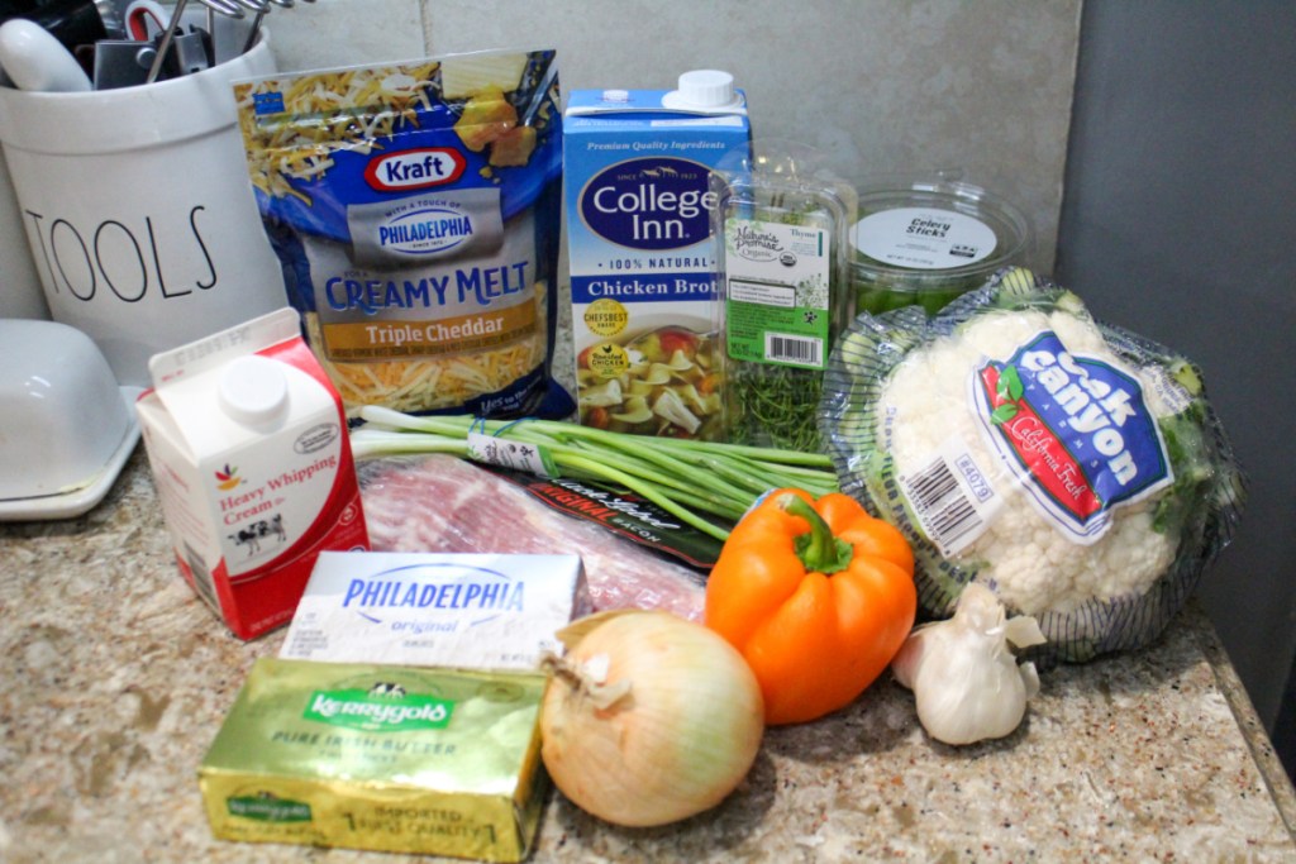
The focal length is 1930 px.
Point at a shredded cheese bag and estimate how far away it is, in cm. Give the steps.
Position in the image: (419, 224)
Edges: (362, 68), (489, 416)
Size in the image = √((489 − 362)² + (416 − 68)²) = 370 px
Actual size ≈ 19.3 cm
Depth = focal length × actual size ÷ size in the image = 1930 × 19.3 ÷ 370 = 100.7 cm
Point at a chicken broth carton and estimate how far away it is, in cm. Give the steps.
Position in the image: (648, 251)
Edges: (643, 432), (653, 92)
Size in the image = √((653 − 643)² + (432 − 92)²) = 340 px
Actual size ≈ 17.5 cm
Depth = focal length × actual size ÷ size in the image = 1930 × 17.5 ÷ 340 = 99.3 cm
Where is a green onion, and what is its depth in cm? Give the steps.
Position in the image: (615, 461)
Edges: (352, 433), (833, 491)
Size in the image = √((833 − 352)² + (491 − 433)²) = 484 px
Actual size ≈ 25.6 cm
Depth = focal length × actual size ÷ size in the image = 1930 × 25.6 ÷ 484 = 102.1 cm
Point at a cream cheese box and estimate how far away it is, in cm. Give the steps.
Position in the image: (436, 609)
Edges: (292, 616), (589, 601)
Size in the image = √((589 − 292)² + (616 − 601)²) = 297 px
Actual size ≈ 13.6 cm
Depth = focal length × actual size ÷ size in the image = 1930 × 13.6 ÷ 297 = 88.4 cm
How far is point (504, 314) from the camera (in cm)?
104.2
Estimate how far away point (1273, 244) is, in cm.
93.5
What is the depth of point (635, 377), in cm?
104.1
